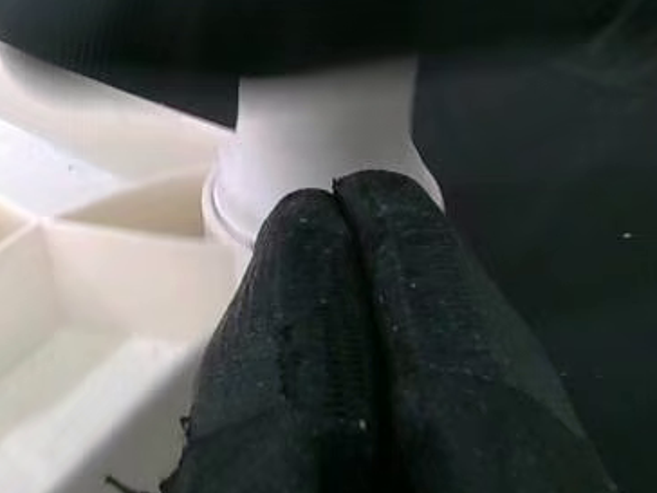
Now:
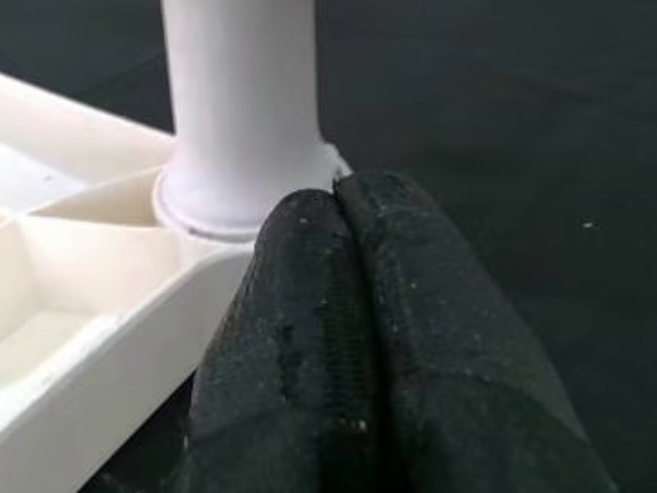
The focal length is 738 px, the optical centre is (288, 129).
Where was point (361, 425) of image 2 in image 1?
on the gripper
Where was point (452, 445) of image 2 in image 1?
on the gripper
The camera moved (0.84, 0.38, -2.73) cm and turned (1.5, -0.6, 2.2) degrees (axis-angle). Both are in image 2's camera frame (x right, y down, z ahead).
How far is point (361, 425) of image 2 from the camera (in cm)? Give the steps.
Match in image 1: it moves with the camera, so can't triangulate
Depth ≈ 5.9 cm
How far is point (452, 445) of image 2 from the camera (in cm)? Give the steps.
Match in image 1: it moves with the camera, so can't triangulate
Depth ≈ 5.6 cm
